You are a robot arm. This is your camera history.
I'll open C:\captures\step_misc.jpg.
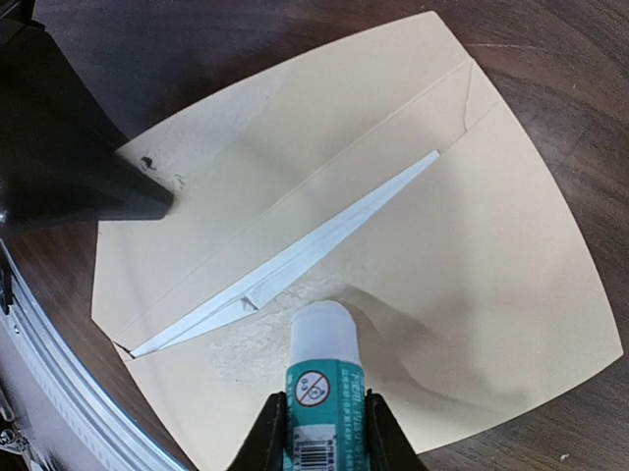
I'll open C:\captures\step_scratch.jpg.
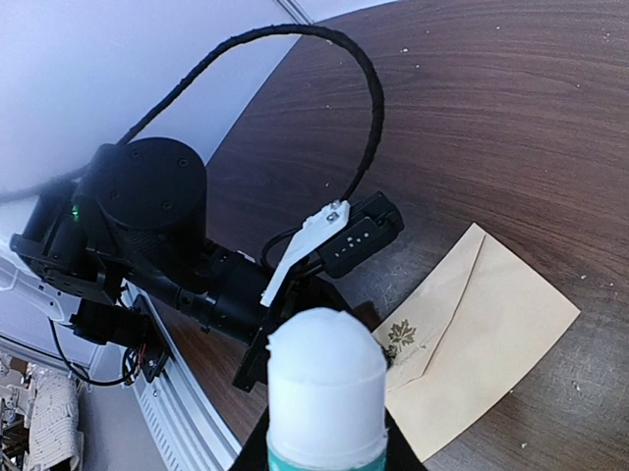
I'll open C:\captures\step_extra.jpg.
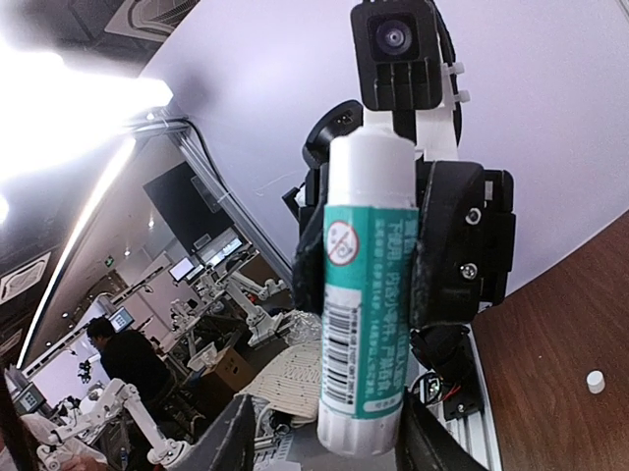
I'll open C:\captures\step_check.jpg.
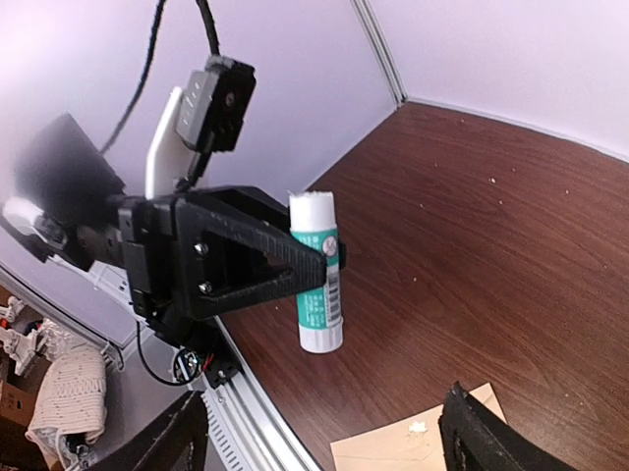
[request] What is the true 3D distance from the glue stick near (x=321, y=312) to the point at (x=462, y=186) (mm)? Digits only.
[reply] 492
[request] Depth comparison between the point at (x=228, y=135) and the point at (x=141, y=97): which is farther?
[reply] point at (x=141, y=97)
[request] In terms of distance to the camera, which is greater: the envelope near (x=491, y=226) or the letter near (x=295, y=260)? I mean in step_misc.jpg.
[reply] letter
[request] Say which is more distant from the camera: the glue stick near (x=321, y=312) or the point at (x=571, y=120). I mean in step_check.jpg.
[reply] point at (x=571, y=120)
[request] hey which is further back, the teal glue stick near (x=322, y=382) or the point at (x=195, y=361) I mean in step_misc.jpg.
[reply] point at (x=195, y=361)
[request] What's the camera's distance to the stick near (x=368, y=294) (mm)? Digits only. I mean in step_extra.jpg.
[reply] 72
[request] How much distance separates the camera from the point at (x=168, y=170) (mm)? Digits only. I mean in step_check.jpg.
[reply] 176
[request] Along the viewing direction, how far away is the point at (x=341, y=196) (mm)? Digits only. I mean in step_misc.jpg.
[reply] 105
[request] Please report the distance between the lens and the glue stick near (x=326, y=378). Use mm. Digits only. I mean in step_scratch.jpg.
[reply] 52
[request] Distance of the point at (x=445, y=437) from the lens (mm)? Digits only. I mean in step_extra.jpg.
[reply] 65
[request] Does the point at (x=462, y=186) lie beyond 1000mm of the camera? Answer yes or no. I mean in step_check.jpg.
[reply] No.
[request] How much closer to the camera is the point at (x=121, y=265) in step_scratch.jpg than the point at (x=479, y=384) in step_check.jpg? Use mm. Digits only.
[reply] 158
